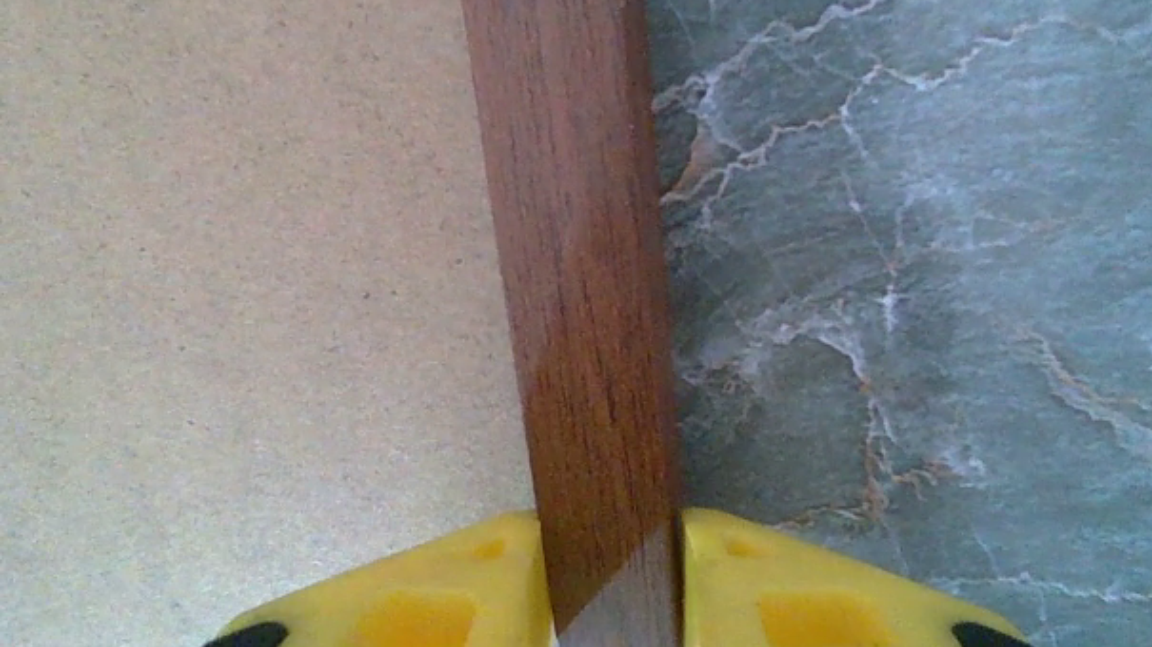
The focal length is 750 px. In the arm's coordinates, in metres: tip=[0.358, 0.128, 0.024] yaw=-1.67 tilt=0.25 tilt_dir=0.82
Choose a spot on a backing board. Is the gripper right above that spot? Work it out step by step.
Backing board: at (248, 196)
Going straight down, the gripper lands at: (620, 543)
Offset right in the image ~ -0.050 m
Offset up in the image ~ 0.041 m
Image right, in the arm's axes = (cos(yaw), sin(yaw)) = (cos(-1.67), sin(-1.67)) = (-0.099, -0.995)
Image up, in the arm's axes = (-sin(yaw), cos(yaw)) = (0.995, -0.099)
Move = offset right * image right + offset up * image up = -0.050 * (-0.099, -0.995) + 0.041 * (0.995, -0.099) = (0.046, 0.046) m
Goal = tip + move = (0.358, 0.128) + (0.046, 0.046) = (0.404, 0.174) m
Length of the move = sqrt(0.046**2 + 0.046**2) = 0.065 m
Lined up (within 0.02 m)? 0.065 >= 0.02, so no
